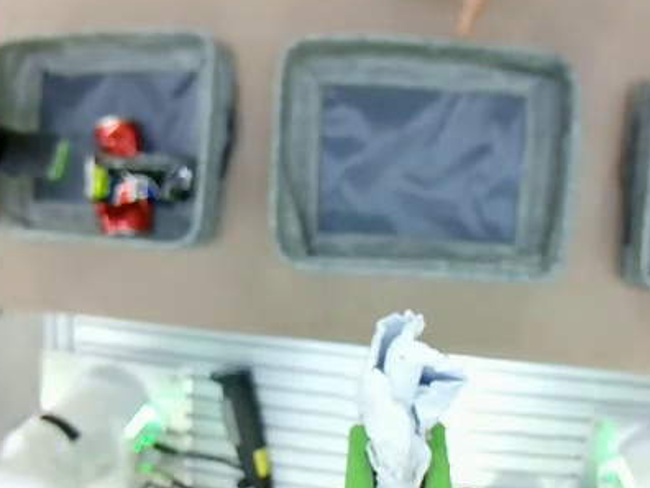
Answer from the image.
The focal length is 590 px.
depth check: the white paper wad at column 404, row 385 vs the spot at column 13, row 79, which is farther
spot at column 13, row 79

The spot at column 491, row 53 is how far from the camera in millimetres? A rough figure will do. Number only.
537

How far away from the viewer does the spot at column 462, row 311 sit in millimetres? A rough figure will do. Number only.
640

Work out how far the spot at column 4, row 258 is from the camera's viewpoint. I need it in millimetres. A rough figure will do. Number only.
708

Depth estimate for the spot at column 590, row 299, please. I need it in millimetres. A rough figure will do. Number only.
620

